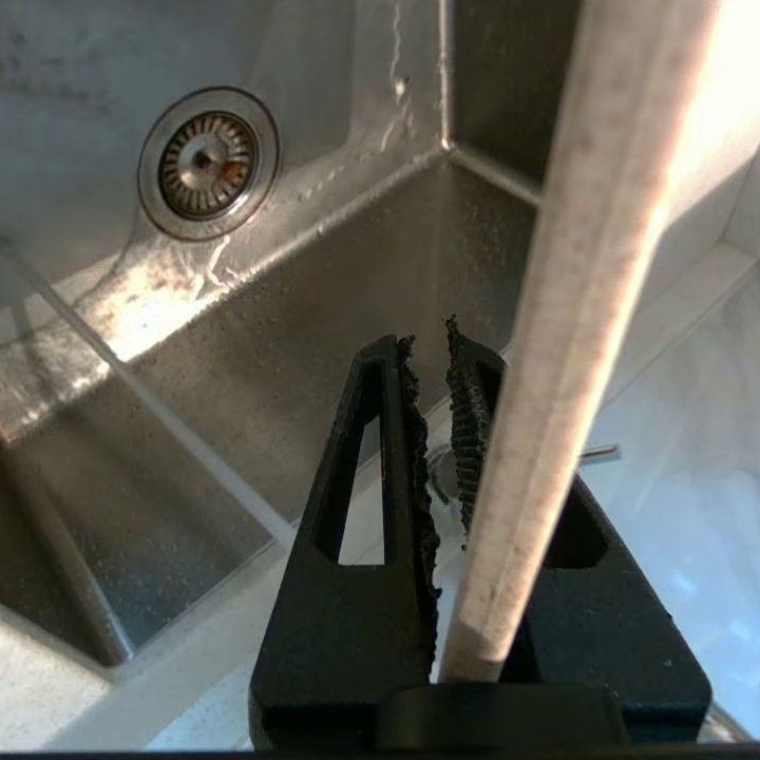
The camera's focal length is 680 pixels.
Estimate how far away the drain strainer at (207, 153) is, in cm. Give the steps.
Physical size ~ 11.1 cm
Opposite edges: (207, 90), (207, 238)
Size in pixels = 238 - 90 = 148 px
Distance = focal length * physical size / size in pixels = 680 * 11.1 / 148 = 51.0 cm
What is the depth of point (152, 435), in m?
0.507
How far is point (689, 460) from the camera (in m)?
0.562
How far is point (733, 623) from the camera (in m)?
0.485
